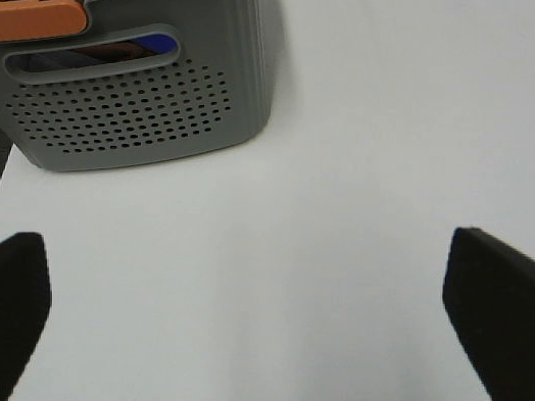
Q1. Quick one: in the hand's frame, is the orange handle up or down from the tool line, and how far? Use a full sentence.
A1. In the wrist view, the vertical jog that puts the tool tip in line with the orange handle is 2.8 centimetres up.

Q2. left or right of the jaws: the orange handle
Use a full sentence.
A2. From the hand's current position, the orange handle is to the left.

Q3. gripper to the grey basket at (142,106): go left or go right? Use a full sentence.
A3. To reach the grey basket, the hand has to go left.

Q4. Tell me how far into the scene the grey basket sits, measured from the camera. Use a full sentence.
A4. The distance between the lens and the grey basket is 39.3 centimetres.

